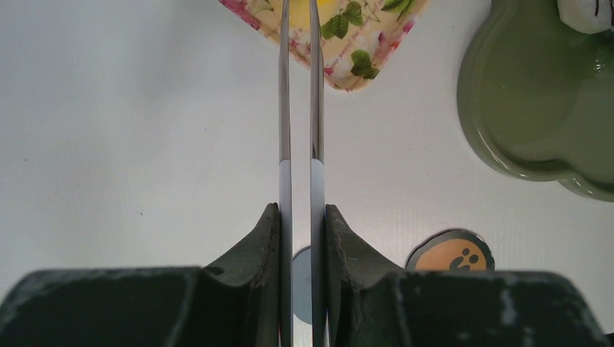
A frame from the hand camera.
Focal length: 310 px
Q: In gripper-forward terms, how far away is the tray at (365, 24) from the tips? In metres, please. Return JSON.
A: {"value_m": 0.165}
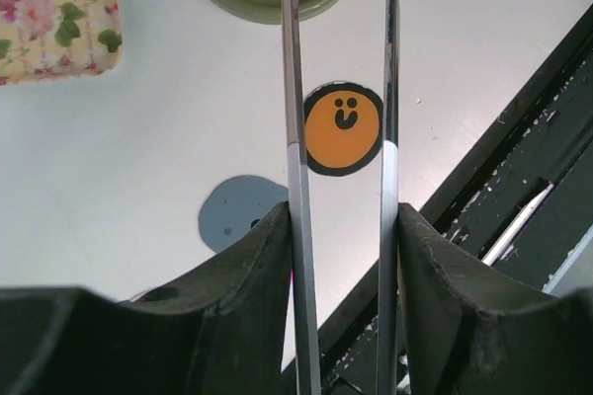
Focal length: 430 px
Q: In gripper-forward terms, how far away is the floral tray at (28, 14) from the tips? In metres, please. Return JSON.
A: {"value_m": 0.233}
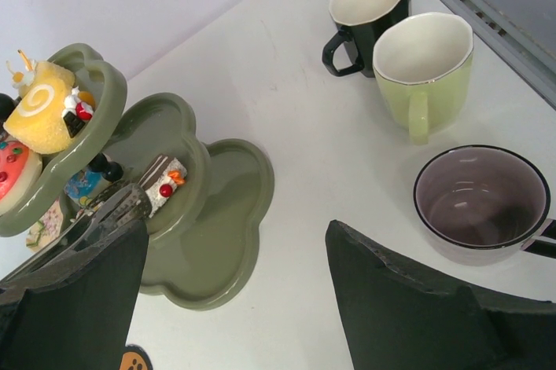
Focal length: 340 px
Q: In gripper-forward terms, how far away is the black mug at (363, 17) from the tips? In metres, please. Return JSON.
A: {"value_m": 0.298}
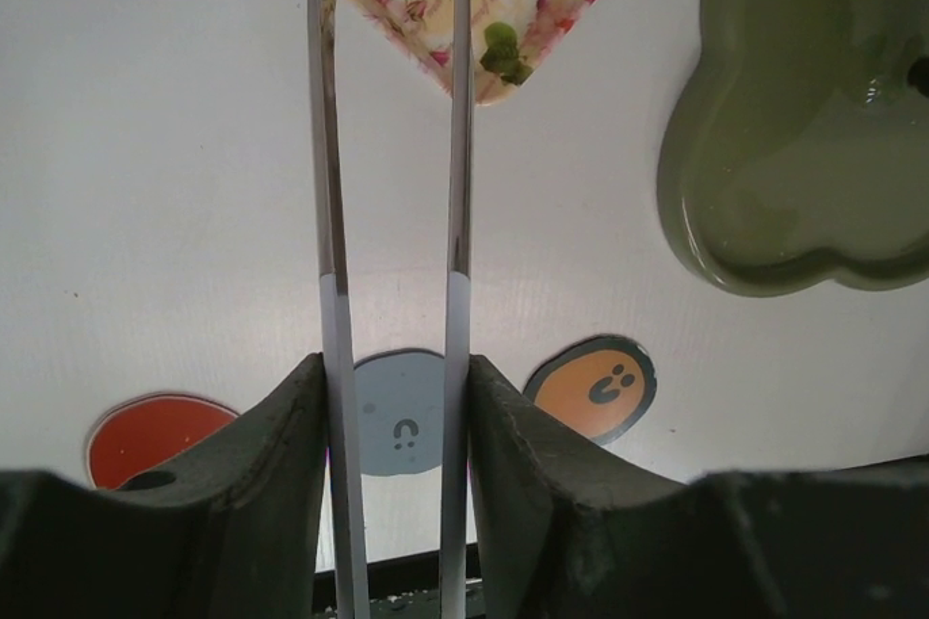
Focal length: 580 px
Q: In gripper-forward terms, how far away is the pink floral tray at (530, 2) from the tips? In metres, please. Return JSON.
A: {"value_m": 0.174}
